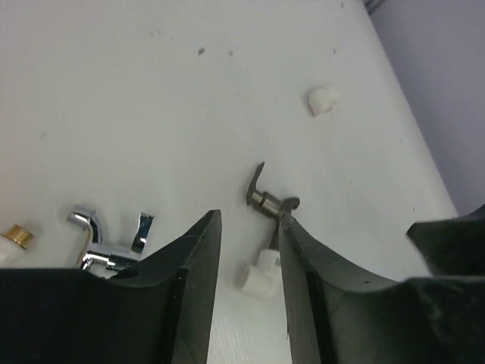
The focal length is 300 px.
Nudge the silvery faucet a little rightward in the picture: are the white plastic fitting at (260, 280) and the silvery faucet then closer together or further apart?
closer together
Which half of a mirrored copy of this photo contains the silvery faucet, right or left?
right
